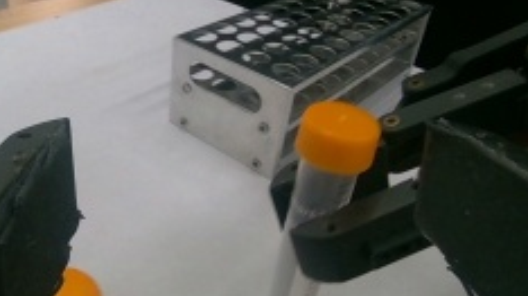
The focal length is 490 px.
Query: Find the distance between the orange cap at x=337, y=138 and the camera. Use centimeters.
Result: 12.6
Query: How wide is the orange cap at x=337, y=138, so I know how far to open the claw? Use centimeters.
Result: 2.1
